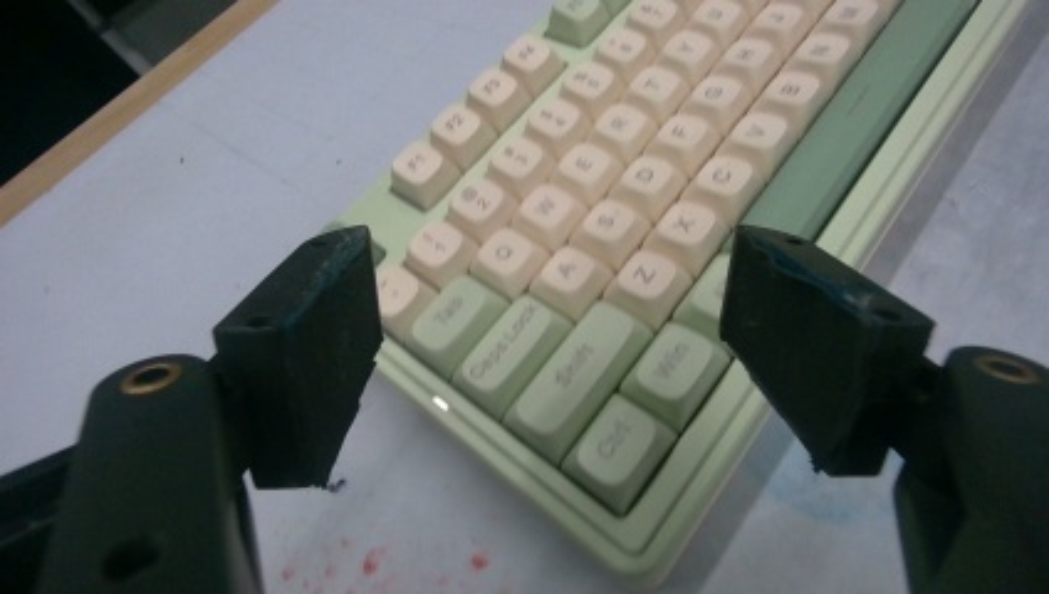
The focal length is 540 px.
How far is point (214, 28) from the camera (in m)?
0.39
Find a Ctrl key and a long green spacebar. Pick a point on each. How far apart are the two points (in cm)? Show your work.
Ctrl key: pixel (614, 461), depth ≈ 11.8 cm
Long green spacebar: pixel (817, 174), depth ≈ 14.2 cm
Gap in the image plane ≈ 9.0 cm
Depth gap = 14.2 - 11.8 = 2.4 cm
Straight-line distance = √(gap in the image plane² + depth gap²) = √(9.0² + 2.4²) = 9.3 cm
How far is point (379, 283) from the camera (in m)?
0.15
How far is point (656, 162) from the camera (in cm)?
15.7
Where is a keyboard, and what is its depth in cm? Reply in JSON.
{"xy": [669, 120], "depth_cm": 16.4}
